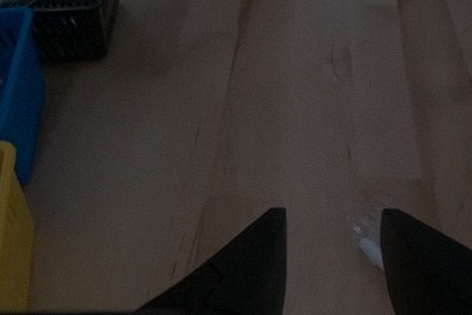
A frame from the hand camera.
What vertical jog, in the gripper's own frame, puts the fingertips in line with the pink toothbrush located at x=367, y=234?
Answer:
down by 2.8 inches
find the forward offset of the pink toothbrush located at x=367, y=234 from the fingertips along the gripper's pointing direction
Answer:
approx. 4.8 inches
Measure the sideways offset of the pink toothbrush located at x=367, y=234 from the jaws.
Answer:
right by 1.2 inches
